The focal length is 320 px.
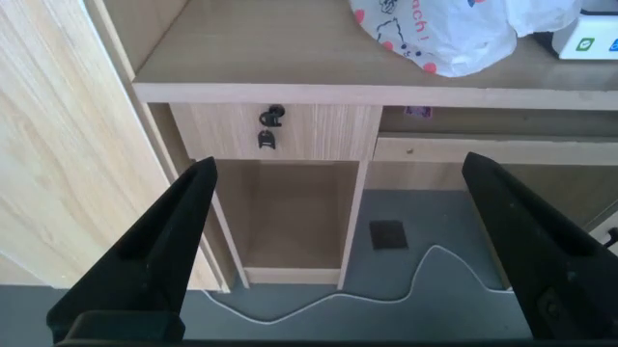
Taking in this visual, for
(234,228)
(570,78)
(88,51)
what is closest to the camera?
(88,51)

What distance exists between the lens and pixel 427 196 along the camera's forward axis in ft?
3.369

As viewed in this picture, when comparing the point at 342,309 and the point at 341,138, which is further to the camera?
the point at 342,309

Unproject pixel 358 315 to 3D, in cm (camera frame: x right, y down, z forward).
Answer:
(13.2, 34.6, 81.1)

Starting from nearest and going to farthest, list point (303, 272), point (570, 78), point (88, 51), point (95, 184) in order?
point (88, 51) < point (570, 78) < point (95, 184) < point (303, 272)

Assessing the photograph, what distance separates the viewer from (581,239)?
0.082 metres

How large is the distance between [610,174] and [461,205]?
45.7 centimetres

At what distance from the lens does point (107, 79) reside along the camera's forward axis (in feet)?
1.181

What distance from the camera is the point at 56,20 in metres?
0.313

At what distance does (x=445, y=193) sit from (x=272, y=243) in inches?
23.74

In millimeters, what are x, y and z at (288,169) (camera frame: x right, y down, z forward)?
(-58, -36, 942)

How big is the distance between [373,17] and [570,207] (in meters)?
0.595

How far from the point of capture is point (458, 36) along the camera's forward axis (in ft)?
1.045

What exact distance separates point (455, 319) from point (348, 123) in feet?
2.209

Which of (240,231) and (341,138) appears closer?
(341,138)

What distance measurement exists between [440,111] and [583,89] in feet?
0.525

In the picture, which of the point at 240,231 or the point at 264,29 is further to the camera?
the point at 240,231

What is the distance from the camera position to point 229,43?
1.373ft

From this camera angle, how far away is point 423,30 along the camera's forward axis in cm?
32.9

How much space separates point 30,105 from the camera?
1.257ft

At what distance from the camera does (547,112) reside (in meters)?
0.463

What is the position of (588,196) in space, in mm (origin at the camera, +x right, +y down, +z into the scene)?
(551, 28, 611)

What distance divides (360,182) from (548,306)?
1.456 ft
